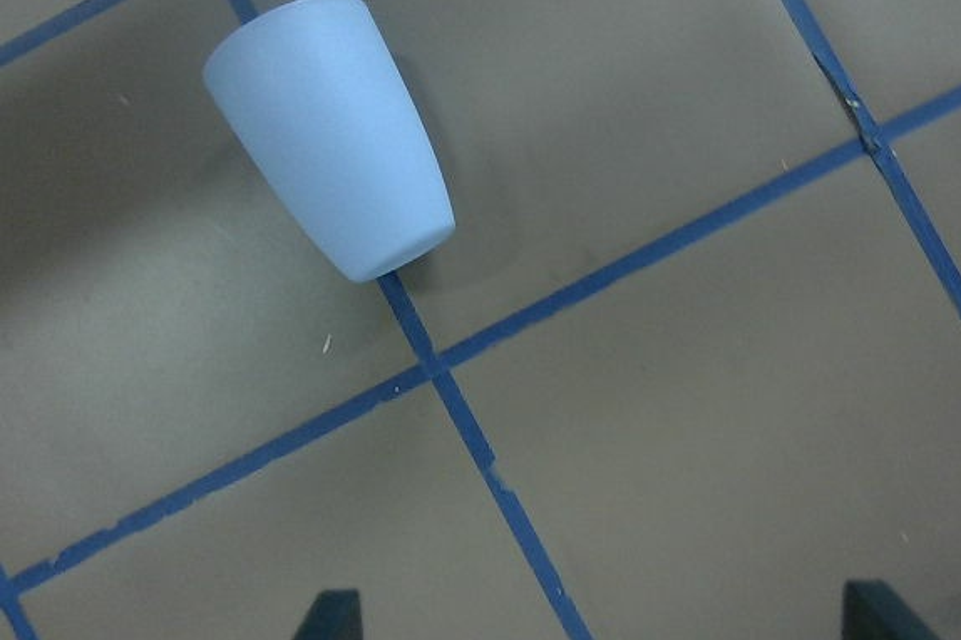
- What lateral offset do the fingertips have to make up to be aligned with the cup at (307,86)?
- Left 10.5 centimeters
